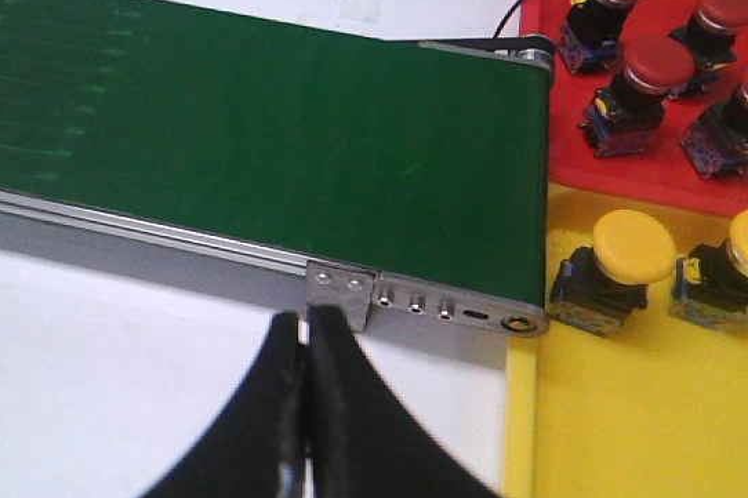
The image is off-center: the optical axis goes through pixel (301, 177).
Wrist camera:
Q1. With the camera at the origin and axes x right, y down, z forward, what are the coordinates of the yellow button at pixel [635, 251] in millimetres?
A1. (153, 34, 315)

